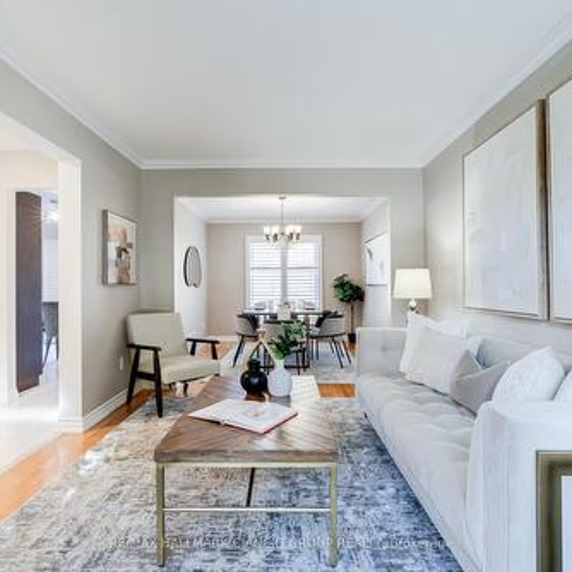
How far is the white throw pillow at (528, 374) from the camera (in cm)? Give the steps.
Edges: (500, 377), (564, 376)
Physical span ≈ 27.9 cm
Span in the image = √((564 - 500)² + (377 - 376)²) = 64 px
Focal length ≈ 410 px
Depth = focal length × physical span / span in the image = 410 × 27.9 / 64 = 178.7 cm
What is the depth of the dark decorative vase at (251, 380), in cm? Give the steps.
Edges: (253, 358), (253, 396)
Physical span ≈ 23.4 cm
Span in the image = 396 - 358 = 38 px
Depth = focal length × physical span / span in the image = 410 × 23.4 / 38 = 252.5 cm
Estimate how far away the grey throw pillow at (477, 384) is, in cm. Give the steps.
Edges: (502, 361), (474, 413)
Physical span ≈ 31.6 cm
Span in the image = √((502 - 474)² + (413 - 361)²) = 59 px
Depth = focal length × physical span / span in the image = 410 × 31.6 / 59 = 219.6 cm
